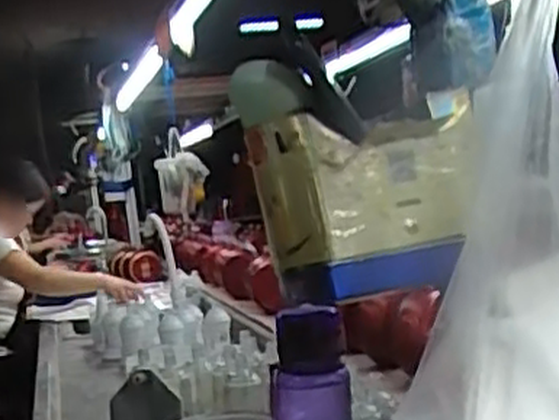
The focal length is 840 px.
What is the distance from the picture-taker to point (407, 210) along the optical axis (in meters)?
0.624

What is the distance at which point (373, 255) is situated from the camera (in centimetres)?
60.5

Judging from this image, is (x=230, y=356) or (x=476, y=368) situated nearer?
(x=476, y=368)

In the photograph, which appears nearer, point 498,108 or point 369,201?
point 498,108

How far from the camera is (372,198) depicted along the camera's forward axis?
0.624 metres

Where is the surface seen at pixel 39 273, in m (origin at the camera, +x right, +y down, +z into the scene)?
(-0.714, 0.191, 2.488)

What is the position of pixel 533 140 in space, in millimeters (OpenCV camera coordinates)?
(157, -42, 529)

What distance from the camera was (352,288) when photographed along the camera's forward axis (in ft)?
1.987

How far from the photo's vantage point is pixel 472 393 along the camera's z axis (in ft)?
1.736

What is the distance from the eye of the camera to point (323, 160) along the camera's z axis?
0.606 meters

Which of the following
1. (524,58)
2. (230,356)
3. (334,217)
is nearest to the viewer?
(524,58)

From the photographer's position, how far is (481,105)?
1.840 feet

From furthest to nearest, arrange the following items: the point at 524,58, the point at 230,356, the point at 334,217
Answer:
the point at 230,356 > the point at 334,217 > the point at 524,58

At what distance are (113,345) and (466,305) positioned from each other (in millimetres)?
1322

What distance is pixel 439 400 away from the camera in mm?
539

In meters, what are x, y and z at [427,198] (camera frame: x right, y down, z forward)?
(0.110, -0.008, 0.627)

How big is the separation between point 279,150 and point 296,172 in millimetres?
20

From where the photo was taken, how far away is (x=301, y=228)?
611mm

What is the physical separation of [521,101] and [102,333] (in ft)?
4.607

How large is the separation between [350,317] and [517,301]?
2.916 feet

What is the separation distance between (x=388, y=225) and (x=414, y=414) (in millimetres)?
142

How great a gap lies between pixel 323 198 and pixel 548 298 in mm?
180

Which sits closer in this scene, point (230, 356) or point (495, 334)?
point (495, 334)
